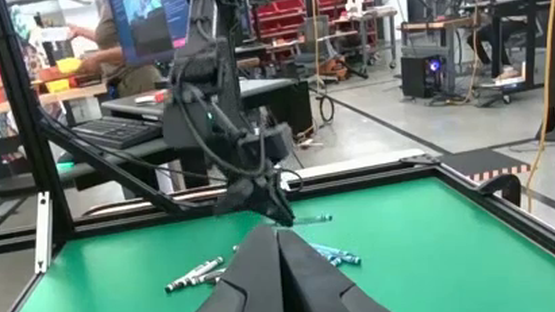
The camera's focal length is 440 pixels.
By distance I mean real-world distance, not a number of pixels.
Q1. Could you work out the distance between the spot at (2, 143) and the spot at (517, 304)?
A1. Around 3.64 meters

Q2. For this image, is the camera closer to the spot at (259, 142) or not, when compared with the spot at (2, 143)?
A2. Yes

Q3. Estimate the distance that separates the spot at (146, 123) and the spot at (259, 142).
A3. Around 1.03 meters

Q4. Can you tell if the spot at (146, 226) is closer to the camera than the spot at (280, 8)?
A4. Yes

Q5. Could you work out the distance between the spot at (282, 6) and the spot at (280, 8)?
A5. Around 0.05 meters

Q6. What's the depth to the spot at (282, 6)?
A6. Around 5.74 meters

